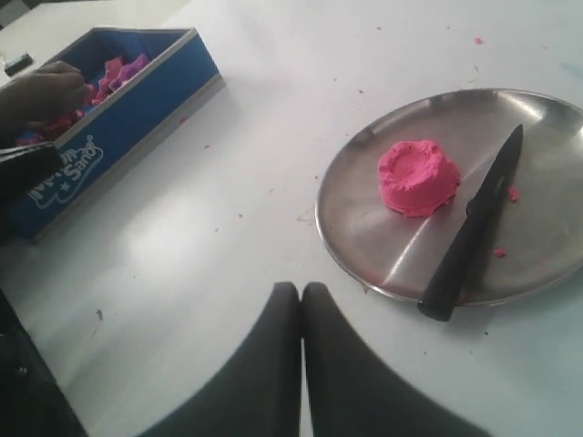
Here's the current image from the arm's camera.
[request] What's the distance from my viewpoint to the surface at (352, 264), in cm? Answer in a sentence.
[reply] In camera coordinates, the surface at (352, 264) has a depth of 38.2cm.
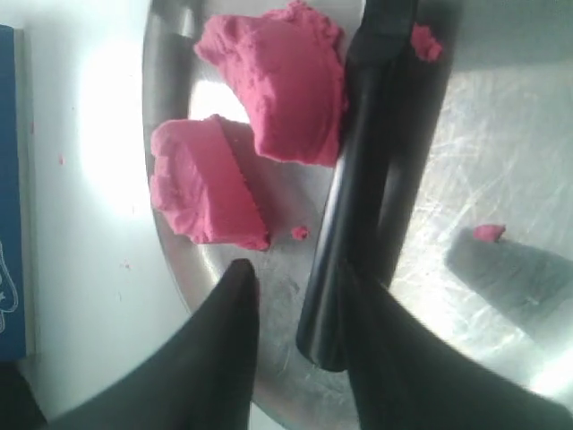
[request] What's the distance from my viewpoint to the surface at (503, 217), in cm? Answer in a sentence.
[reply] In camera coordinates, the surface at (503, 217) has a depth of 12.7cm.
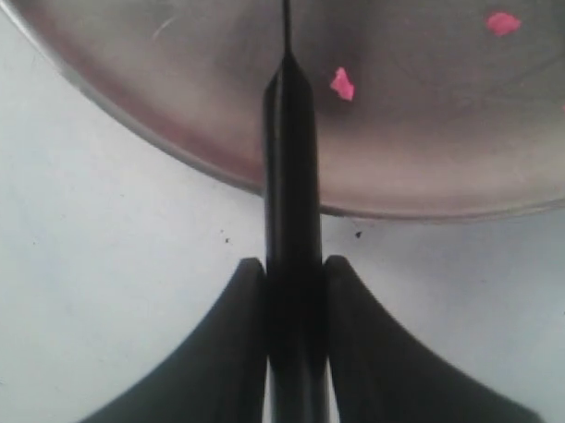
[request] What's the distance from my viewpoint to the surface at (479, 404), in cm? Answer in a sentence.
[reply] In camera coordinates, the surface at (479, 404) has a depth of 6.1cm.
